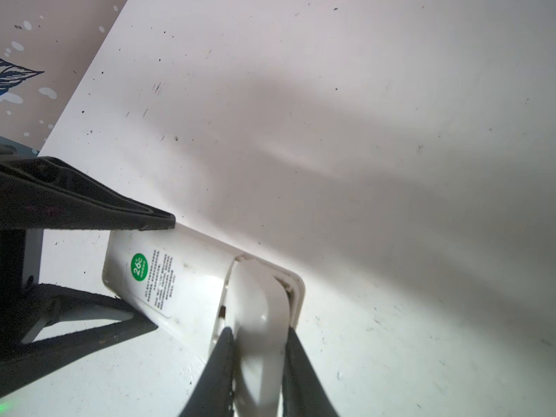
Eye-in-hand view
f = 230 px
Question: What distance is the battery cover at [258, 295] from the camera at? Give it in centimetres.
Answer: Close to 8.7 cm.

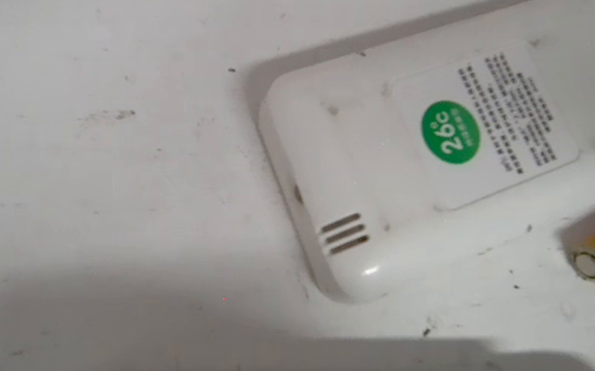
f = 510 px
Question: What distance is the spot at pixel [442, 73] from the camera at? Give it in centimetres.
Answer: Close to 13.0 cm.

